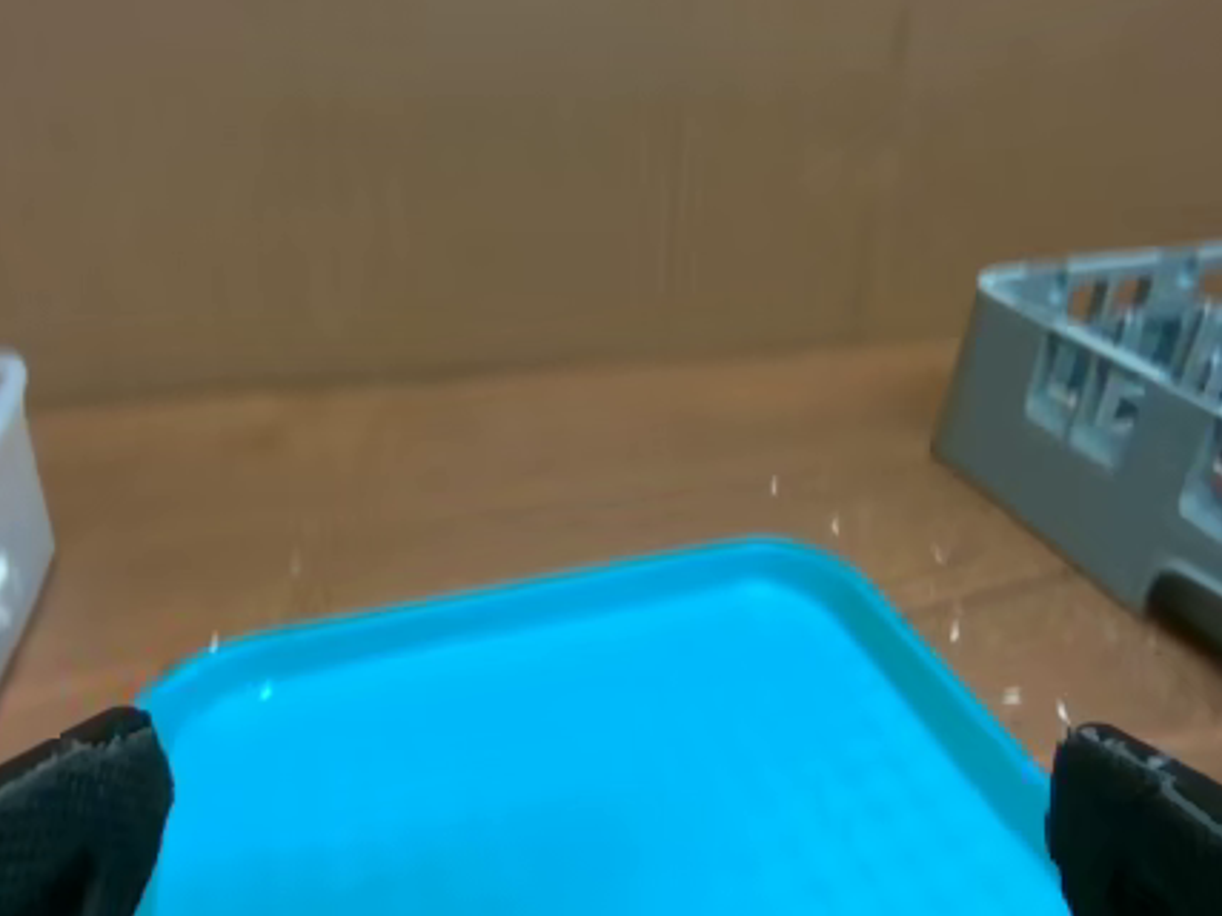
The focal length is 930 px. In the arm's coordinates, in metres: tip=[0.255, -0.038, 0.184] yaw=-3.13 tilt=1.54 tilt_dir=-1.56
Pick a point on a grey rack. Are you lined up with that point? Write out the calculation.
Grey rack: at (1211, 445)
Spot straight below the gripper: below the image
Offset right in the image ≈ 0.249 m
Offset up in the image ≈ 0.265 m
Image right, in the arm's axes = (cos(yaw), sin(yaw)) = (cos(-3.13), sin(-3.13)) = (-1.000, -0.012)
Image up, in the arm's axes = (-sin(yaw), cos(yaw)) = (0.012, -1.000)
Move = offset right × image right + offset up × image up = 0.249 × (-1.000, -0.012) + 0.265 × (0.012, -1.000) = (-0.246, -0.268) m
Target = tip + move = (0.255, -0.038) + (-0.246, -0.268) = (0.009, -0.306) m
Length of the move = √((-0.246)² + (-0.268)²) = 0.364 m
Lined up (within 0.02 m)? 0.364 ≥ 0.02, so no
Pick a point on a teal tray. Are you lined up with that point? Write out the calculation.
Teal tray: at (556, 671)
Spot straight below the gripper: below the image
Offset right in the image ≈ -0.018 m
Offset up in the image ≈ 0.219 m
Image right, in the arm's axes = (cos(yaw), sin(yaw)) = (cos(-3.13), sin(-3.13)) = (-1.000, -0.012)
Image up, in the arm's axes = (-sin(yaw), cos(yaw)) = (0.012, -1.000)
Move = offset right × image right + offset up × image up = -0.018 × (-1.000, -0.012) + 0.219 × (0.012, -1.000) = (0.021, -0.219) m
Target = tip + move = (0.255, -0.038) + (0.021, -0.219) = (0.276, -0.257) m
Length of the move = √(0.021² + (-0.219)²) = 0.220 m
Lined up (within 0.02 m)? 0.220 ≥ 0.02, so no
